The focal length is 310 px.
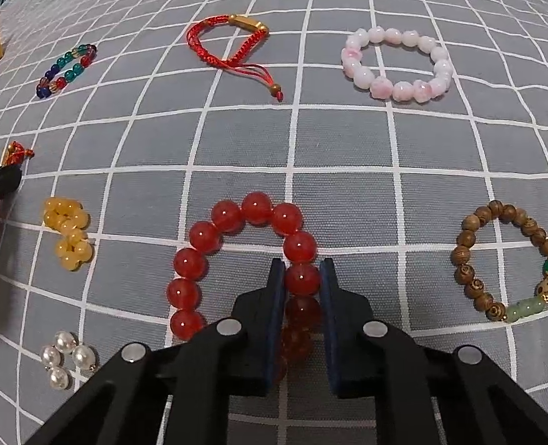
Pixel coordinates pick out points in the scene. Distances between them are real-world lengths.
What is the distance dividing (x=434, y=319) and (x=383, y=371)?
64mm

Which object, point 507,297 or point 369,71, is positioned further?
point 369,71

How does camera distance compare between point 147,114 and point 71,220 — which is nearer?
point 71,220

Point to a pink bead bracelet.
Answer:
(397, 63)

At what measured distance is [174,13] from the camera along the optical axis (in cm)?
22.4

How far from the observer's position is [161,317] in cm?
12.5

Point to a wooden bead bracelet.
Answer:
(504, 262)

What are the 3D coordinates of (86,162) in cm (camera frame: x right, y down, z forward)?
(-11.5, -3.3, 16.0)

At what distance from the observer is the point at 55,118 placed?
184mm

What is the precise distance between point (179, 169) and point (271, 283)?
81mm

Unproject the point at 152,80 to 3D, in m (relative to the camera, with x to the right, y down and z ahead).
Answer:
(-0.083, -0.092, 0.179)

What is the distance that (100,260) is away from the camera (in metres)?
0.138

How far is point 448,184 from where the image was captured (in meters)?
0.128

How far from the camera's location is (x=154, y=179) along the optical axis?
0.149 m

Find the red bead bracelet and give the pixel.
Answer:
[242, 247]

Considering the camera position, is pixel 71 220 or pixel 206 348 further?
pixel 71 220

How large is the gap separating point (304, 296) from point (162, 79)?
0.160m

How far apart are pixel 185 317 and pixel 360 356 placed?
76mm

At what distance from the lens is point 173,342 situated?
120 millimetres

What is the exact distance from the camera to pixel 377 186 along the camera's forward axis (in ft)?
0.436
